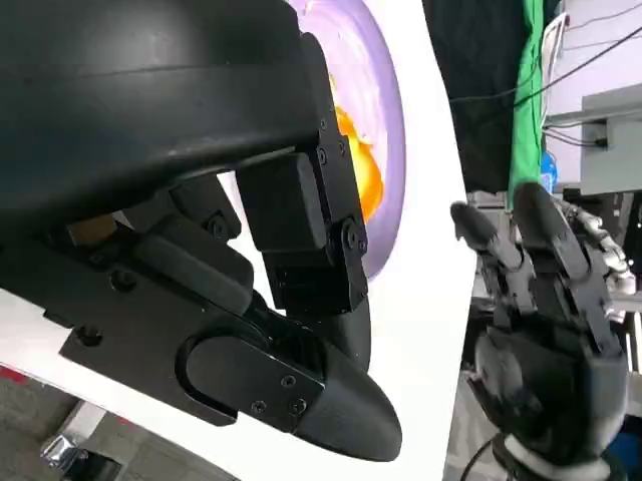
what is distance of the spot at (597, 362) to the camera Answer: Roughly 191 millimetres.
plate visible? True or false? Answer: True.
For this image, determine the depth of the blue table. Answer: Not in the image.
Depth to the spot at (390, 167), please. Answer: Roughly 331 millimetres.
